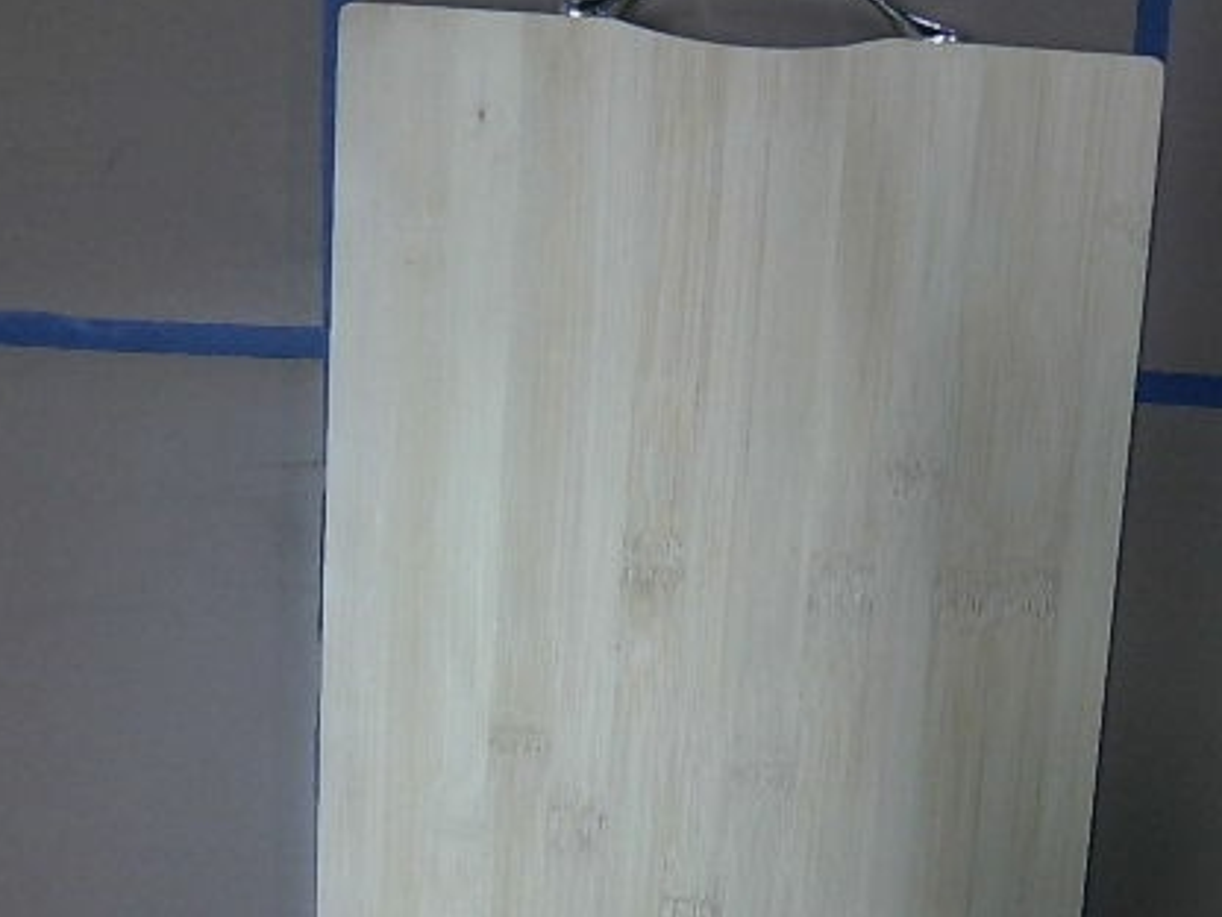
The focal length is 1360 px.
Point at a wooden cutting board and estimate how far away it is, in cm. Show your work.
Pixel: (735, 354)
Edges: (327, 538), (1112, 593)
Size in the image = √((1112 - 327)² + (593 - 538)²) = 787 px
Actual size ≈ 24.2 cm
Distance = focal length × actual size / size in the image = 1360 × 24.2 / 787 = 41.8 cm
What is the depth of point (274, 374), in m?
0.422
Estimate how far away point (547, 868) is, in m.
0.432
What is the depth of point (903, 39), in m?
0.401
